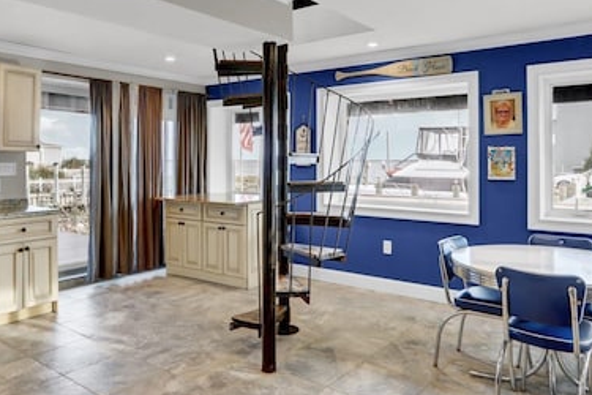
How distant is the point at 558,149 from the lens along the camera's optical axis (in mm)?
4258

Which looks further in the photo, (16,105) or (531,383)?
(16,105)

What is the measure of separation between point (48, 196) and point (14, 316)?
1545 millimetres

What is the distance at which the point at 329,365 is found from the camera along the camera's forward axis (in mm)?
3283

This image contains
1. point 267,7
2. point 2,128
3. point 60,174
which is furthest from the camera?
point 60,174

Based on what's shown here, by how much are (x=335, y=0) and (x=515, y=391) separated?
254 cm

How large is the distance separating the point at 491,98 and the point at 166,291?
3.47 m

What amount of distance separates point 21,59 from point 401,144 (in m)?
3.75

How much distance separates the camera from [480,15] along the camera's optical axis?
11.8 ft

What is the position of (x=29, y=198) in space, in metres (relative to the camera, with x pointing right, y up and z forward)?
(-2.62, 0.00, 4.73)

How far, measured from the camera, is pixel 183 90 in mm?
5978

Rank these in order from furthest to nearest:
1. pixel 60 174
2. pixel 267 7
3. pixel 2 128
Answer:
pixel 60 174 → pixel 2 128 → pixel 267 7

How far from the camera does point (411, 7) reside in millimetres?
3358

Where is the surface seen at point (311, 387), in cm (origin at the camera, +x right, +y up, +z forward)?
(8, -107, 298)

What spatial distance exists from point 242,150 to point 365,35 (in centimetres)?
280

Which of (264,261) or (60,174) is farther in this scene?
(60,174)

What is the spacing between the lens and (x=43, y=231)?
4.05 metres

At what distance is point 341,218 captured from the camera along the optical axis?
3.39 metres

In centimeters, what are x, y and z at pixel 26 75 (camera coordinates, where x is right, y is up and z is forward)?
(-237, 107, 410)

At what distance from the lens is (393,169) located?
5.15m

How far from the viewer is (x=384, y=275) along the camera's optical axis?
5.06 m

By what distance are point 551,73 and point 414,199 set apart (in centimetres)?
166

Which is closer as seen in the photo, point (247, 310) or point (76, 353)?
point (76, 353)
